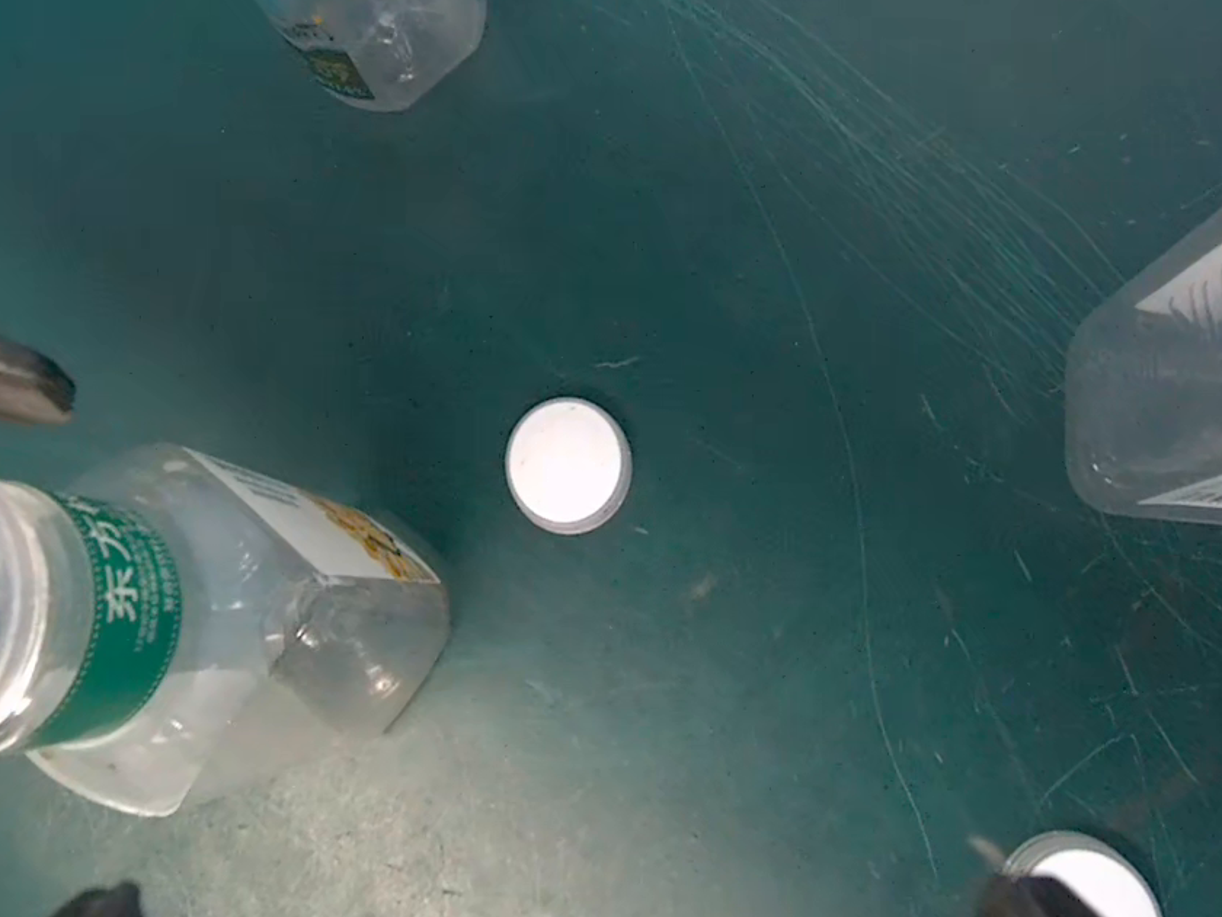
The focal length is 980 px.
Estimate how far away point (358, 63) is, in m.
0.332
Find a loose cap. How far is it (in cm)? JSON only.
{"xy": [570, 465], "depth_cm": 31.9}
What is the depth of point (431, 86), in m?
0.363
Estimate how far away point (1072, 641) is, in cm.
29.5
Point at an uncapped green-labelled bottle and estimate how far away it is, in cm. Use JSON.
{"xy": [120, 617], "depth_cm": 16.5}
